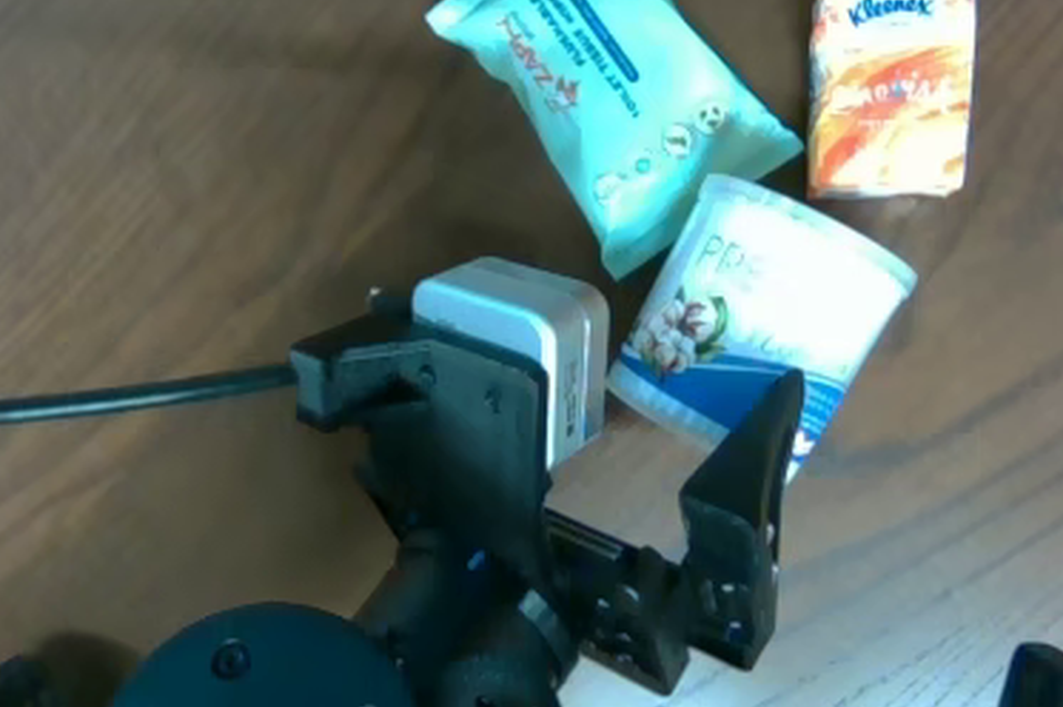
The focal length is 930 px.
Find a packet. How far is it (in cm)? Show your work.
Pixel: (648, 118)
Edges: (539, 132), (686, 24)
Size in pixels = √((686 - 539)² + (132 - 24)²) = 182 px
Actual size ≈ 6.7 cm
Depth = focal length × actual size / size in pixels = 930 × 6.7 / 182 = 34.2 cm
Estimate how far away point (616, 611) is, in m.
0.246
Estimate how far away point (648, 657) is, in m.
0.256
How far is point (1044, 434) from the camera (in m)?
0.347
